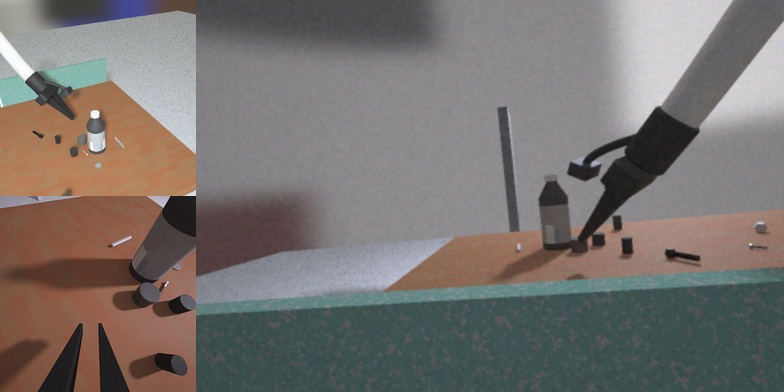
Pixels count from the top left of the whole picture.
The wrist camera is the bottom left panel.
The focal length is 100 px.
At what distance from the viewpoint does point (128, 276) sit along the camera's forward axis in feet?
0.642

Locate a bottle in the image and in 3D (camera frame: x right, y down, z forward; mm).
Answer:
(166, 240), at (83, -64, 122)

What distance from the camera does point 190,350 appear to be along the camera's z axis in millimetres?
151

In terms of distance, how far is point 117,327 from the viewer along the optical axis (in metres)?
0.150

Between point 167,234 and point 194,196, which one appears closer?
point 194,196

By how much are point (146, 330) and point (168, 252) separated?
4.46 inches

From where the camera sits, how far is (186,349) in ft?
0.496

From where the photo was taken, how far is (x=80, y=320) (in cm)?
14.8

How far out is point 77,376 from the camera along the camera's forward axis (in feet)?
0.391

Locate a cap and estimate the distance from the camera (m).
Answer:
(171,363), 0.113 m

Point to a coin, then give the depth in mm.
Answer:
(177, 267), 225 mm

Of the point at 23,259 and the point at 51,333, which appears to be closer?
the point at 51,333

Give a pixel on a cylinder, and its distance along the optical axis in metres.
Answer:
[145,295], 0.150 metres

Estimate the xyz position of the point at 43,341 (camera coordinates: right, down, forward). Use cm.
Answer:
(-6.9, 6.1, 12.9)

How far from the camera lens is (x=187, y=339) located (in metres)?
0.158

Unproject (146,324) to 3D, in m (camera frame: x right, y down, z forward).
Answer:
(0.076, 0.049, 0.159)

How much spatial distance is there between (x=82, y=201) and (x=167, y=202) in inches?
10.68

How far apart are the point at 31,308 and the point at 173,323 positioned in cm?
22.2

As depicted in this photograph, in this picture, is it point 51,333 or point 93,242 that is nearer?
point 51,333

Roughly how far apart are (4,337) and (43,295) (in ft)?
0.223

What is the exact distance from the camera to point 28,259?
0.181 m

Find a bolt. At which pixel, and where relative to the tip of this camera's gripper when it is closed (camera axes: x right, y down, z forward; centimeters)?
[164,286], offset (13.3, -4.8, 8.9)
